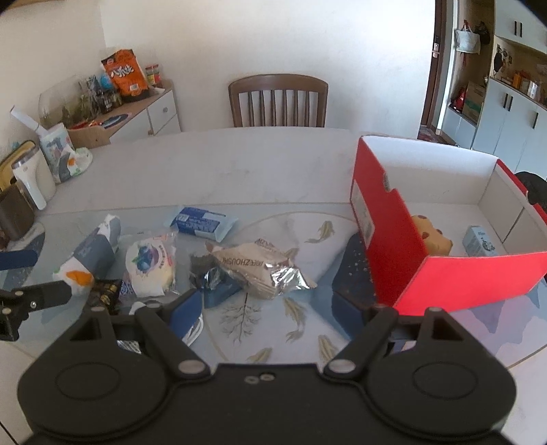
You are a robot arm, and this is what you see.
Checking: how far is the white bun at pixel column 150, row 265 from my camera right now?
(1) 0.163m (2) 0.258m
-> 2
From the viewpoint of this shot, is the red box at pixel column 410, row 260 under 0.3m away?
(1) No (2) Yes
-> 2
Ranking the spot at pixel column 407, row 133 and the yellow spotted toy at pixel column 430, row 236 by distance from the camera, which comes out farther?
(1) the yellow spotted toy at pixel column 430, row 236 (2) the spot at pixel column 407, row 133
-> 2
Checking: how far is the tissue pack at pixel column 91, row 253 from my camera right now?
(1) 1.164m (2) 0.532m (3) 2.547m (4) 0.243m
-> 4
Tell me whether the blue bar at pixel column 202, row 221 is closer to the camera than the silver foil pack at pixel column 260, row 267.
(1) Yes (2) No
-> 2
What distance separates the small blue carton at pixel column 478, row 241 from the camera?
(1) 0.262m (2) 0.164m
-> 1
